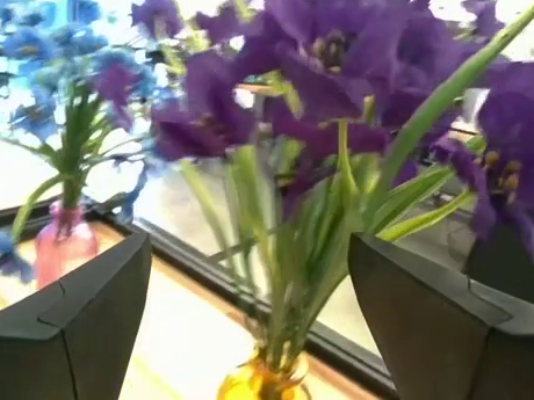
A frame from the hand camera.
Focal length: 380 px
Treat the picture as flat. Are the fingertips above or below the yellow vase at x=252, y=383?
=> In the picture, the fingertips are above the yellow vase at x=252, y=383.
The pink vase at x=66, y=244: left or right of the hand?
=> Should be left.
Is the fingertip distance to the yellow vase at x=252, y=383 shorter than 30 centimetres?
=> Yes.
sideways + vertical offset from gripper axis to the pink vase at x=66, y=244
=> In the end effector's frame, pointing the fingers straight at the pink vase at x=66, y=244 calls for a shift of 16.0 centimetres to the left and 12.1 centimetres down.
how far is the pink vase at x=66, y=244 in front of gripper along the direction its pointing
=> Roughly 22.0 centimetres ahead of the tips.
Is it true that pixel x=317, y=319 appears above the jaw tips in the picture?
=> No.
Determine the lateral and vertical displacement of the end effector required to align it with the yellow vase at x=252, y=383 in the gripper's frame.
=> Shift 0.7 centimetres to the right and 13.2 centimetres down.
